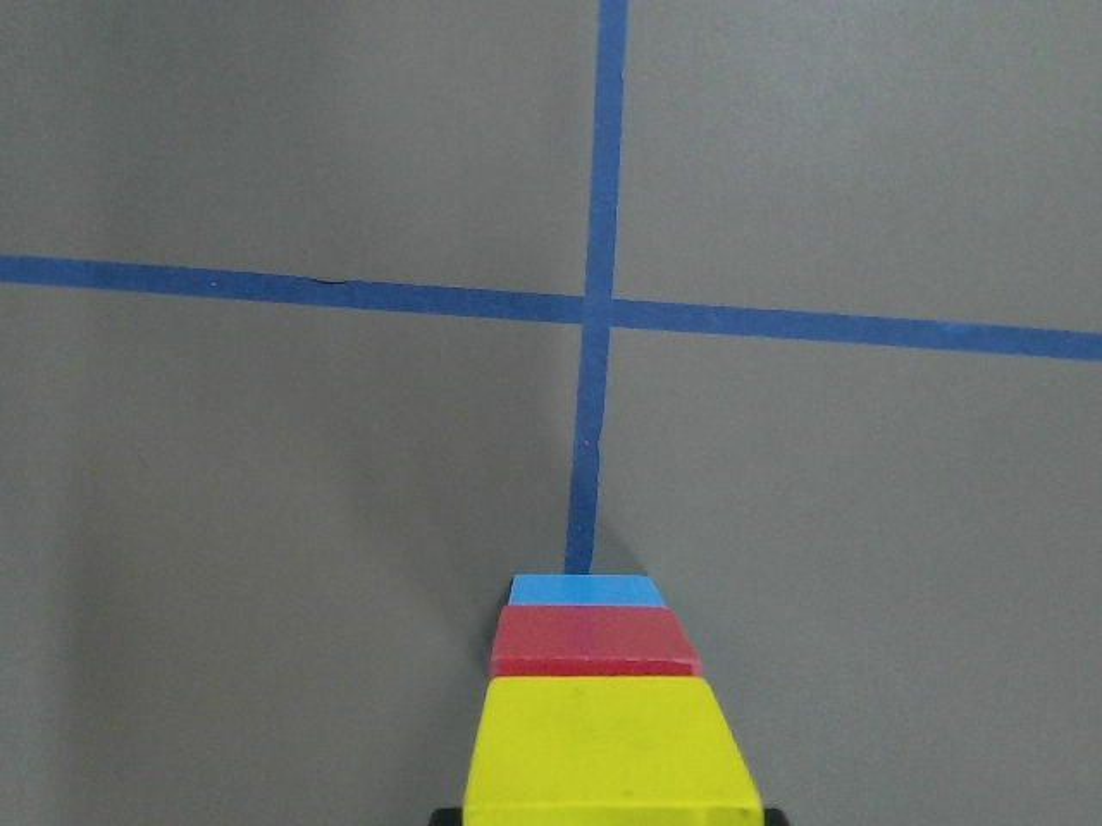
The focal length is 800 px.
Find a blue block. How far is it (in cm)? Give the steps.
Position in the image: (534, 589)
Edges: (512, 589), (656, 591)
Apparent span = sqrt((656 - 512)**2 + (591 - 589)**2) = 144 px
Physical span ~ 4.8 cm
Depth = focal length * physical span / apparent span = 800 * 4.8 / 144 = 26.7 cm
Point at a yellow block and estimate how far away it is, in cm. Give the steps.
Position in the image: (572, 749)
Edges: (474, 751), (737, 751)
Apparent span = 737 - 474 = 263 px
Physical span ~ 5.4 cm
Depth = focal length * physical span / apparent span = 800 * 5.4 / 263 = 16.4 cm
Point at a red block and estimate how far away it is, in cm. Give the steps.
Position in the image: (544, 641)
Edges: (494, 641), (687, 639)
Apparent span = sqrt((687 - 494)**2 + (641 - 639)**2) = 193 px
Physical span ~ 5.1 cm
Depth = focal length * physical span / apparent span = 800 * 5.1 / 193 = 21.1 cm
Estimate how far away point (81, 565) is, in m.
0.288
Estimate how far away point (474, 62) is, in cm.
28.3
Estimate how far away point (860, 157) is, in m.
0.284
